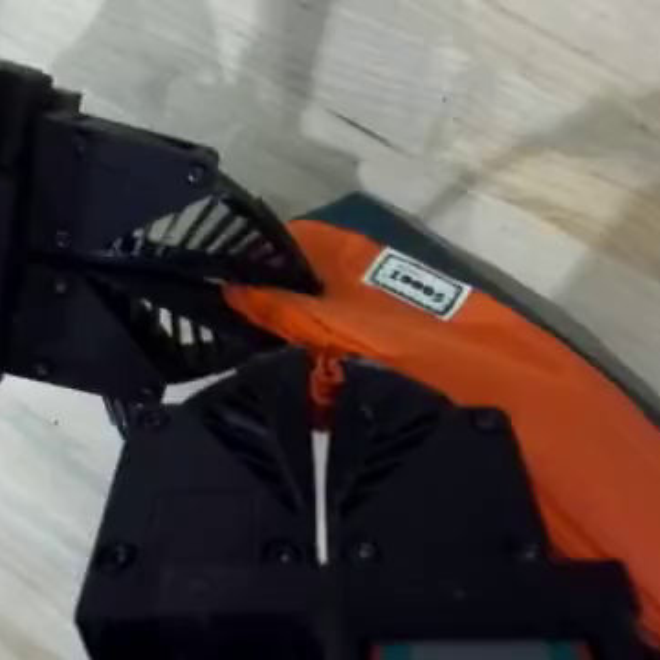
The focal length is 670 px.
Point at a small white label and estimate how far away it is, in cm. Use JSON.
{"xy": [402, 275], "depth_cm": 25.2}
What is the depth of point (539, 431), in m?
0.22
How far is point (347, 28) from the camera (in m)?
0.28
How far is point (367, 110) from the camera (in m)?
0.29
